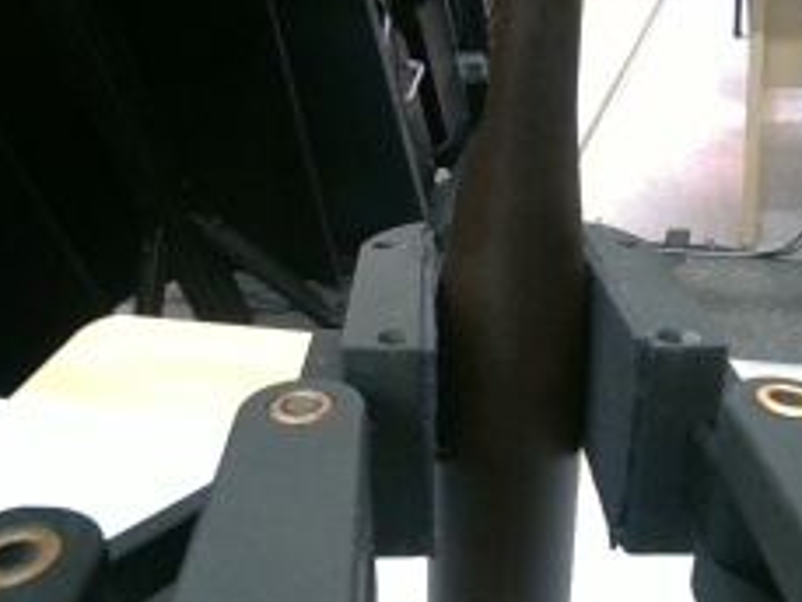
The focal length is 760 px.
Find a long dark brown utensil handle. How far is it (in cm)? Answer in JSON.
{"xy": [513, 152], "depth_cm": 9.1}
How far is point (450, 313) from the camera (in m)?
0.10
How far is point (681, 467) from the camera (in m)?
0.08
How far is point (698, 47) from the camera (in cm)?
230.6
